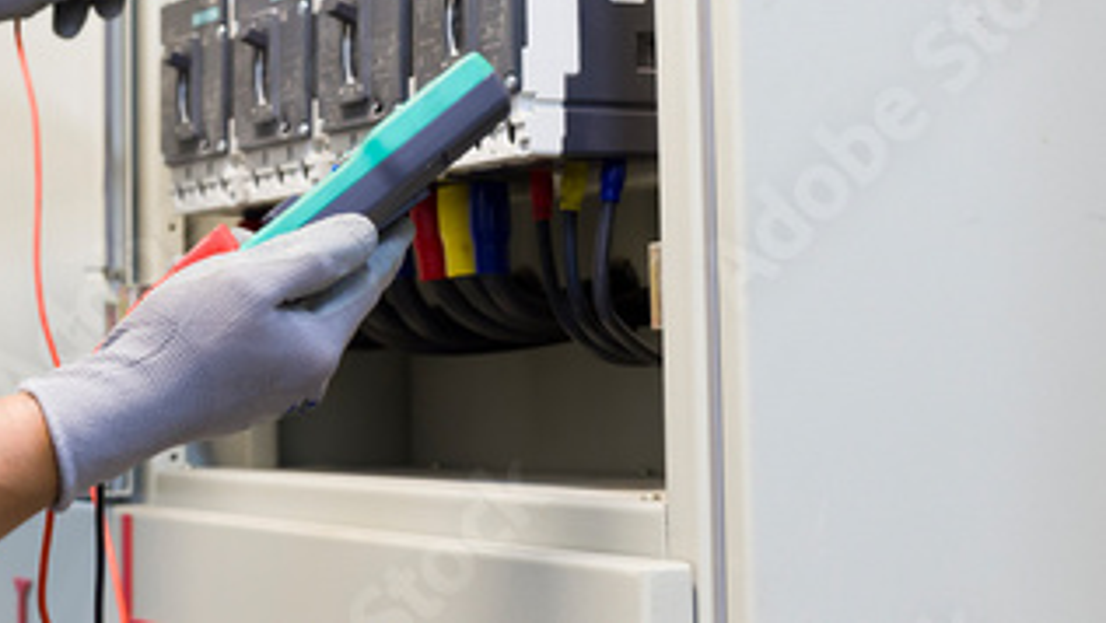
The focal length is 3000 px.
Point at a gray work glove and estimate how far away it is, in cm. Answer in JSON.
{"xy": [218, 348], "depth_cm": 131.2}
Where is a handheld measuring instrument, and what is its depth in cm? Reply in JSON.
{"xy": [390, 159], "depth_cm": 136.5}
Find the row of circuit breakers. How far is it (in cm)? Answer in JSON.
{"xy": [418, 12], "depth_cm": 150.8}
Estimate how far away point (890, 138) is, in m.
1.360
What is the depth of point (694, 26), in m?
1.338
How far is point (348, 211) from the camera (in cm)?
136.6
